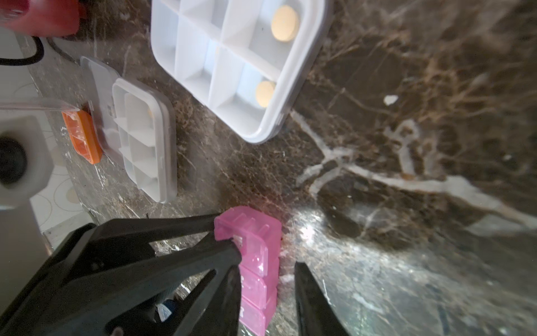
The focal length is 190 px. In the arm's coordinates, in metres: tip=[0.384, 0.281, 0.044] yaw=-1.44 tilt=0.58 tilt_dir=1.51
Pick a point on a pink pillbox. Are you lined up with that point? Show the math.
Pink pillbox: at (255, 247)
Going straight down, the gripper lands at: (295, 237)
Offset right in the image ≈ -0.015 m
Offset up in the image ≈ 0.002 m
Image right, in the arm's axes = (cos(yaw), sin(yaw)) = (cos(-1.44), sin(-1.44)) = (0.130, -0.991)
Image up, in the arm's axes = (-sin(yaw), cos(yaw)) = (0.991, 0.130)
Move = offset right · image right + offset up · image up = -0.015 · (0.130, -0.991) + 0.002 · (0.991, 0.130) = (0.000, 0.015) m
New position = tip + move = (0.384, 0.281) + (0.000, 0.015) = (0.384, 0.296) m
Length of the move = √(0.000² + 0.015²) = 0.015 m
Lined up (within 0.02 m)? 0.015 < 0.02, so yes
